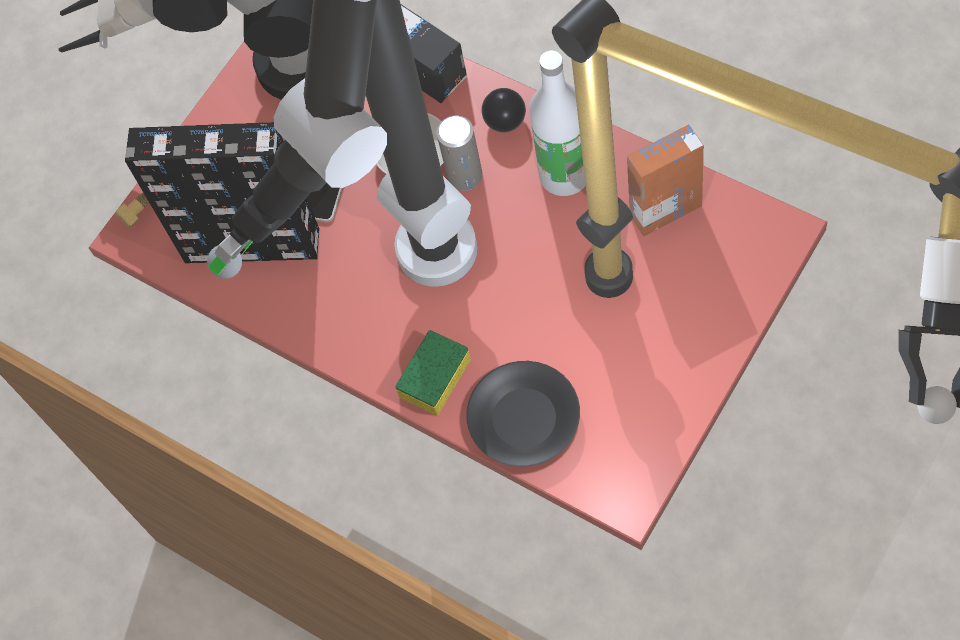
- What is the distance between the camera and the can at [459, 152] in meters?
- About 2.37 m.
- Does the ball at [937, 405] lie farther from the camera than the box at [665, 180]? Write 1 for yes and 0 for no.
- 0
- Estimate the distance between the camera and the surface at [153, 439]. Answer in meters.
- About 2.25 m.
